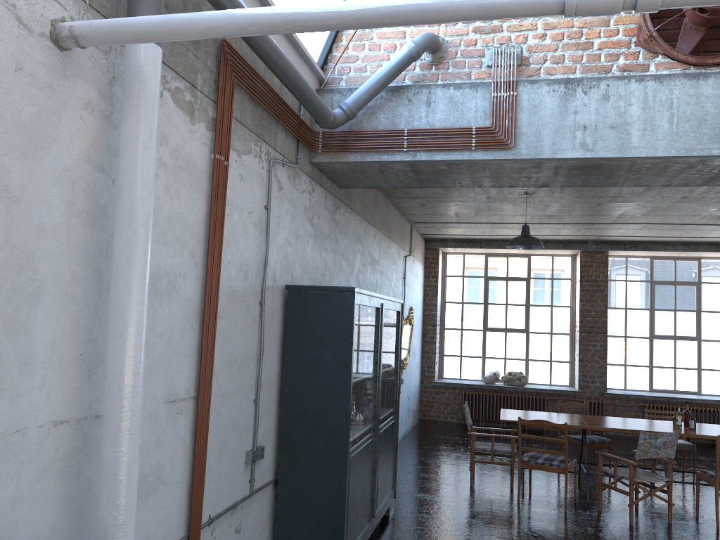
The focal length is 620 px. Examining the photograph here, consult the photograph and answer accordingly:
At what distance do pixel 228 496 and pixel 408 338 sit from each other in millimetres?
7121

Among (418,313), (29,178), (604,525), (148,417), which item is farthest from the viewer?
(418,313)

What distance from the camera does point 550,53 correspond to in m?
5.25

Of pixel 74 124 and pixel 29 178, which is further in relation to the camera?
pixel 74 124

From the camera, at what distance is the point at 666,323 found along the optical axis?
13151mm

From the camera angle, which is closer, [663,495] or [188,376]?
[188,376]

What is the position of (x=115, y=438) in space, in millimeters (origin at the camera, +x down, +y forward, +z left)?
(665, 2461, 964)

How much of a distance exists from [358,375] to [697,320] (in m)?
10.6

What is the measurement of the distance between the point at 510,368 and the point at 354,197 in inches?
314

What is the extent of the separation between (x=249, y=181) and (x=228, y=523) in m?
2.28

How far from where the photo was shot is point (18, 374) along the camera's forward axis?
228cm

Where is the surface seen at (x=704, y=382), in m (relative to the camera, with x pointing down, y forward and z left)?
(2.33, 12.89, -7.13)

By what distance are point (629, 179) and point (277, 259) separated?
3.29m

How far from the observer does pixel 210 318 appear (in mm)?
3663

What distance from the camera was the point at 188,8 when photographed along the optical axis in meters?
3.42

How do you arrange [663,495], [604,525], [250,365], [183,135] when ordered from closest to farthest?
[183,135] → [250,365] → [604,525] → [663,495]

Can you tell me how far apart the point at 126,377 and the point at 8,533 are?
665mm

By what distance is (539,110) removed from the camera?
5.13 m

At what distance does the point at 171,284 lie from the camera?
3.31 metres

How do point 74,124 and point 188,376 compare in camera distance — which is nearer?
point 74,124

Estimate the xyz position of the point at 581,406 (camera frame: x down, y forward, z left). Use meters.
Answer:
(2.04, 9.30, -3.31)

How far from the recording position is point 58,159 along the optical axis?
8.06ft

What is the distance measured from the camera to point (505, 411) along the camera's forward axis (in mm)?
8521
